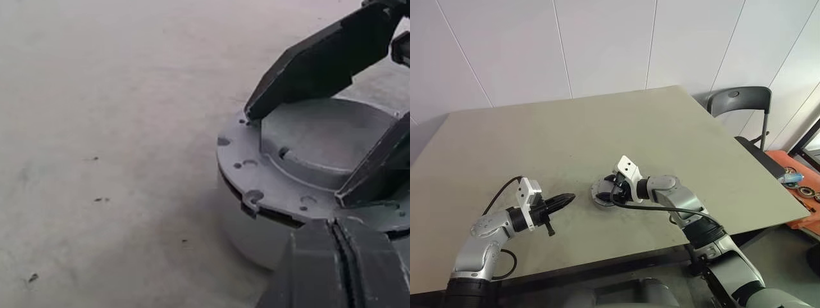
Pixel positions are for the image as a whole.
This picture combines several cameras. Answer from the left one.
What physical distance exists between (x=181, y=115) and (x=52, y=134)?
61 millimetres

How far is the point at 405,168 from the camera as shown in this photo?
145 mm

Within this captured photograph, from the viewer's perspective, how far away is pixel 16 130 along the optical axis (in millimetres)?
245

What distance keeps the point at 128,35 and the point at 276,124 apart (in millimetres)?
183

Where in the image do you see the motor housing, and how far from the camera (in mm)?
(331,195), 161 mm

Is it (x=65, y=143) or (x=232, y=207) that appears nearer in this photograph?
(x=232, y=207)

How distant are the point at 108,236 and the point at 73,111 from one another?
0.311 feet

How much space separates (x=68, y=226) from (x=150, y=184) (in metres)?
0.037

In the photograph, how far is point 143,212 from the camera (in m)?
0.196

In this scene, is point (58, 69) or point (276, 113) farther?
point (58, 69)

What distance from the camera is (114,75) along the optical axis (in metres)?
0.294

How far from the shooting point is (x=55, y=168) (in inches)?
8.68

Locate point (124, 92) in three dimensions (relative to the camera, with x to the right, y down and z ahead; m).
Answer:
(-0.042, -0.033, 0.277)

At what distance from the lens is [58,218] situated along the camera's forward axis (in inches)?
7.62

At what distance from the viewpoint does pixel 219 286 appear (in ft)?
0.538

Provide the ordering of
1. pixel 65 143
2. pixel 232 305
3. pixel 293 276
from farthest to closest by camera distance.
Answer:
pixel 65 143
pixel 232 305
pixel 293 276

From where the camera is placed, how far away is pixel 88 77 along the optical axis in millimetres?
290

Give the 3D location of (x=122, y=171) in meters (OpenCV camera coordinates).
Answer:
(-0.034, 0.008, 0.219)
